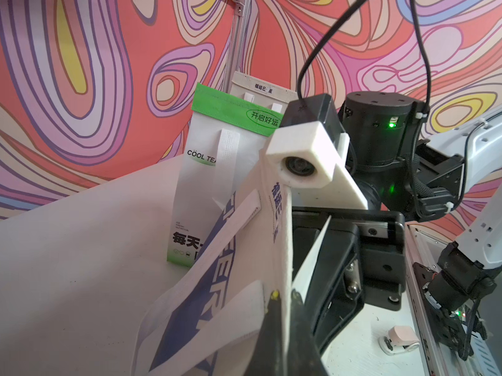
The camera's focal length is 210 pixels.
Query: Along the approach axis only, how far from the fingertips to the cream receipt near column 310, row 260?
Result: Around 33 mm.
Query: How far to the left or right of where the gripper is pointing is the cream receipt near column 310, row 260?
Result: 18 mm right.
